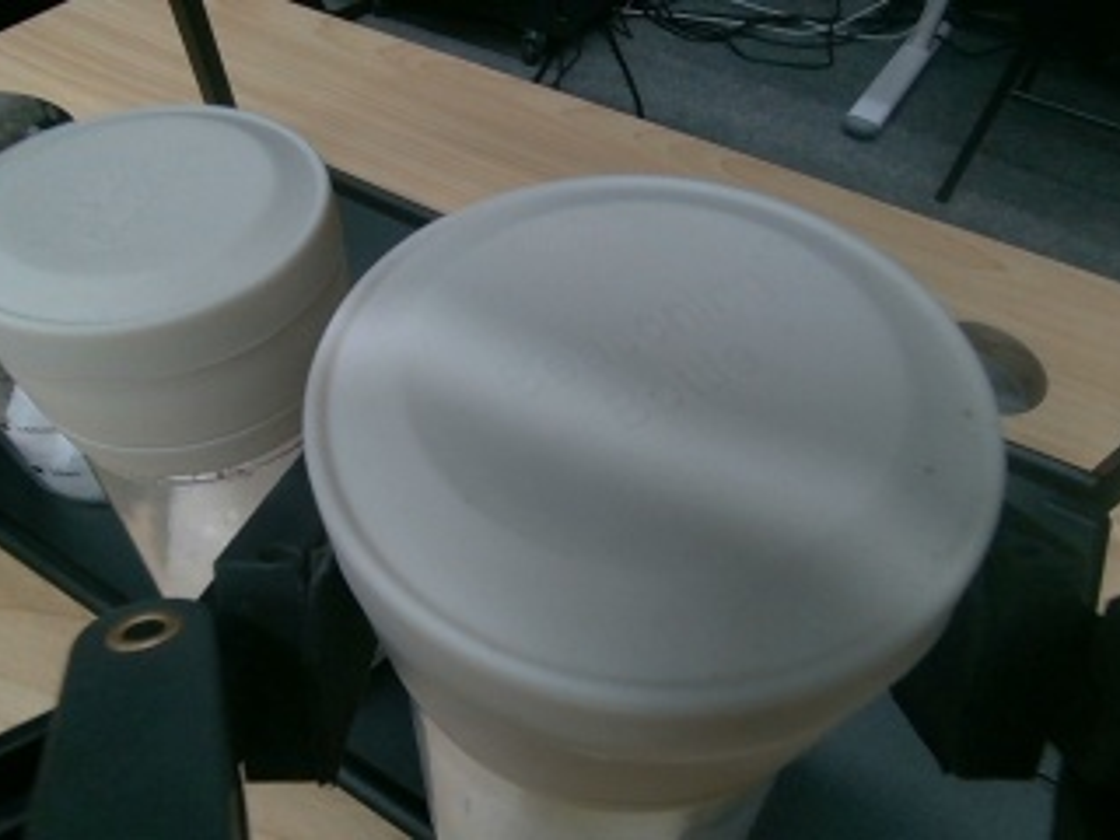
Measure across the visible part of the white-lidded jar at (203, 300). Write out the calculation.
True size ≈ 5.3 cm
Opposite edges: (49, 412), (335, 205)
Apparent size = √((335 - 49)² + (412 - 205)²) = 353 px
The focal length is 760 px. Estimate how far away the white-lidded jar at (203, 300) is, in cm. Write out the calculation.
Distance from the camera = focal length × true size / apparent size = 760 × 5.3 / 353 = 11.4 cm
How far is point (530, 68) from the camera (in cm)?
174.8
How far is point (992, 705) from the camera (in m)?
0.07
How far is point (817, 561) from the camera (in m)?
0.06
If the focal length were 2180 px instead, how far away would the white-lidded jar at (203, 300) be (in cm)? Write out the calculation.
Distance from the camera = focal length × true size / apparent size = 2180 × 5.3 / 353 = 32.7 cm
